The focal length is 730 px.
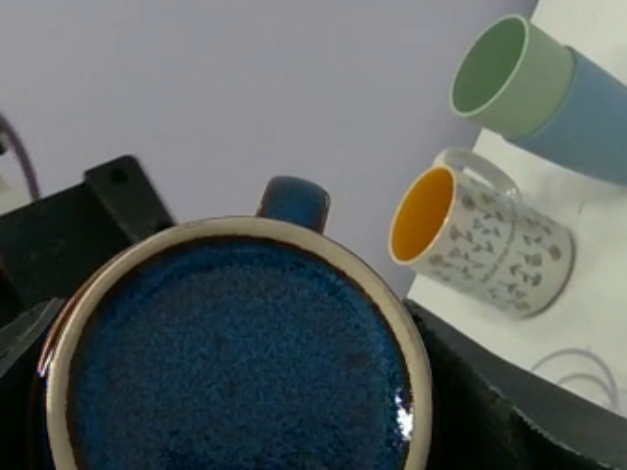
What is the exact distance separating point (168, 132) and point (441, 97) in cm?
31.2

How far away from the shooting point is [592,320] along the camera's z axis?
1.817ft

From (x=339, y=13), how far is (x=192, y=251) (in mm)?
723

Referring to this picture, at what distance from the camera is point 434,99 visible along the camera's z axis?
0.837 metres

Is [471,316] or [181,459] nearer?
[181,459]

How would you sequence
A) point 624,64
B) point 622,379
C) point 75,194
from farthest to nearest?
point 624,64 → point 622,379 → point 75,194

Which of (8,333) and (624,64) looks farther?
(624,64)

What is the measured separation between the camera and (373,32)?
804 millimetres

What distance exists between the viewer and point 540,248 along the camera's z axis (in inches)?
22.88

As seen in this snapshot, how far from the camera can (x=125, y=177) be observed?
0.255 m

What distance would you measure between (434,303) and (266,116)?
0.261m

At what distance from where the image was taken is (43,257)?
22.8 centimetres

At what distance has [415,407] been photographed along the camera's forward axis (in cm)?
10.7

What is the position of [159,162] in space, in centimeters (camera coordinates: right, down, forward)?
(-16.1, -7.5, 74.8)

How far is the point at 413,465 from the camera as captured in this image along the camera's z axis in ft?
0.342

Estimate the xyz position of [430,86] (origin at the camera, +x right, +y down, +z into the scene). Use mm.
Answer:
(130, -167, 833)

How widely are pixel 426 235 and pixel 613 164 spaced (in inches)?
5.77

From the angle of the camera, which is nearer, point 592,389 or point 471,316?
point 592,389

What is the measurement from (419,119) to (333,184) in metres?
0.123

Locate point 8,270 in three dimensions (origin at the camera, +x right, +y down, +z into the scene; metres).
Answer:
(-0.097, 0.011, 0.225)

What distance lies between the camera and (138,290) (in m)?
0.106

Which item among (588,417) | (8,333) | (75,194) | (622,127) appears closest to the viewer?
(588,417)
